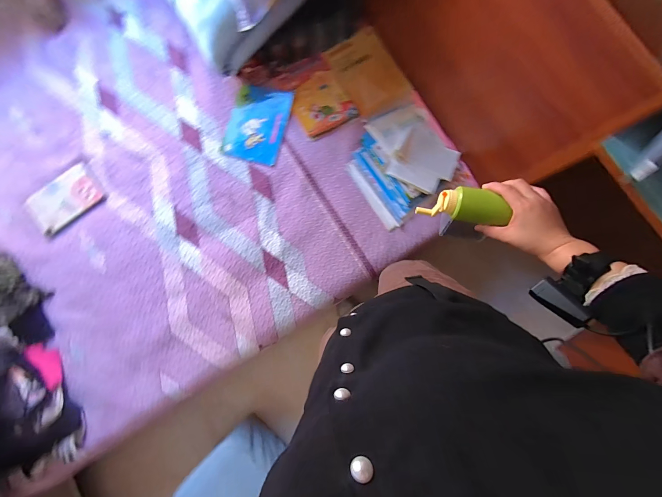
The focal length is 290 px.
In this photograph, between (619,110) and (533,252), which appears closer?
(533,252)

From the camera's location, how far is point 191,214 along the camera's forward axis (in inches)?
40.68

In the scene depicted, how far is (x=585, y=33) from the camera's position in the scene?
53.4 cm

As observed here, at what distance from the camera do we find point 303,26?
103.2cm

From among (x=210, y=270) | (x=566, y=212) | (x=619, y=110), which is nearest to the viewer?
(x=619, y=110)

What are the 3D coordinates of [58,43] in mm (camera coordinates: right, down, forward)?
(-1025, -771, 1078)

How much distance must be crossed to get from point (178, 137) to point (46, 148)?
0.488 m

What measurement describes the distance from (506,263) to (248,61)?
1.150 m

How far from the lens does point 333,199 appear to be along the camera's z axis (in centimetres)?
103.9

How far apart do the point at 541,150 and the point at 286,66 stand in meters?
0.887

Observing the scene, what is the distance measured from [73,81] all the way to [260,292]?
1071 millimetres

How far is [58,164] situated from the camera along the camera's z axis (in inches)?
41.70

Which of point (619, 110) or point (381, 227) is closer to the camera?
point (619, 110)

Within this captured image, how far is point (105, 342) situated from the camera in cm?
100.7

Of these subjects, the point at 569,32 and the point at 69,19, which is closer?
the point at 569,32

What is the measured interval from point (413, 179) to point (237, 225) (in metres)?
0.658

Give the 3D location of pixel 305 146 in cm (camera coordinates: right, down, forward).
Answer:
(-9.4, -37.5, 105.1)

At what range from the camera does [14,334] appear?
0.925 meters

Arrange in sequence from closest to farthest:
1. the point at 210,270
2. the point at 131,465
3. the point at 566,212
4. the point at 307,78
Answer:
the point at 566,212
the point at 210,270
the point at 307,78
the point at 131,465

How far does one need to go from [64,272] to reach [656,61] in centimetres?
160.3

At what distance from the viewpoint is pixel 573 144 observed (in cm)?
68.4

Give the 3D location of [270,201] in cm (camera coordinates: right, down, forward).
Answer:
(-21.9, -17.1, 103.8)

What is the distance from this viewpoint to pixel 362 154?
3.447 feet
